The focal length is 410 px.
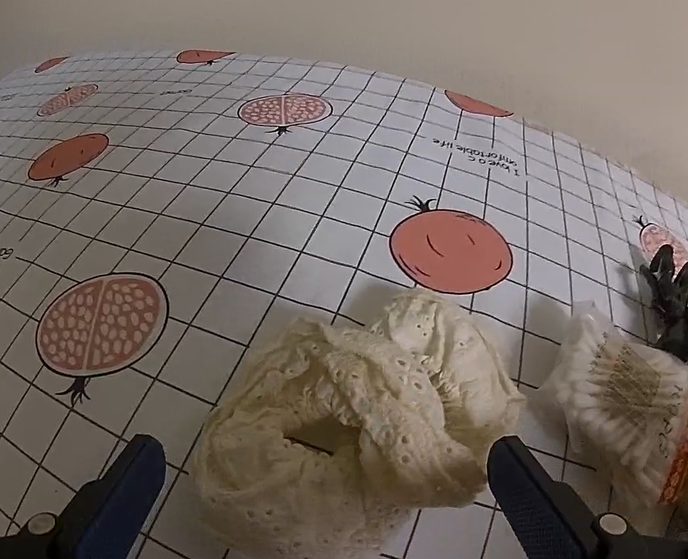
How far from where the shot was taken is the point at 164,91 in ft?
1.053

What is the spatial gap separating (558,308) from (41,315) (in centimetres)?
26.8

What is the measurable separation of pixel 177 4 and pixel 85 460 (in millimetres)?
504

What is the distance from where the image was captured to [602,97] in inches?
12.64

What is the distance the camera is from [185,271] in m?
0.187

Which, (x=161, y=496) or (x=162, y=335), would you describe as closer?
(x=161, y=496)

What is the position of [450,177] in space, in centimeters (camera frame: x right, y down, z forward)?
(7.0, -6.8, 25.5)

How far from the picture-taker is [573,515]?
6.5 centimetres

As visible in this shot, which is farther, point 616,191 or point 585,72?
point 585,72

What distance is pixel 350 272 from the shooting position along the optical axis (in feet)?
0.637

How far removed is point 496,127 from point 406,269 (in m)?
0.198

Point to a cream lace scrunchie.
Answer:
(352,434)

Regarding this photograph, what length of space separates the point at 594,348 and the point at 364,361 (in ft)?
0.335

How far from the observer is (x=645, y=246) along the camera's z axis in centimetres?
24.3

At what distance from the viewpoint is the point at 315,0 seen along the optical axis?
0.356 metres

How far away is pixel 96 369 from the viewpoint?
14.9cm

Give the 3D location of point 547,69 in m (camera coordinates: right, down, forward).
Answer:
(0.203, -0.216, 0.329)

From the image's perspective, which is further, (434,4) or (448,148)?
(434,4)
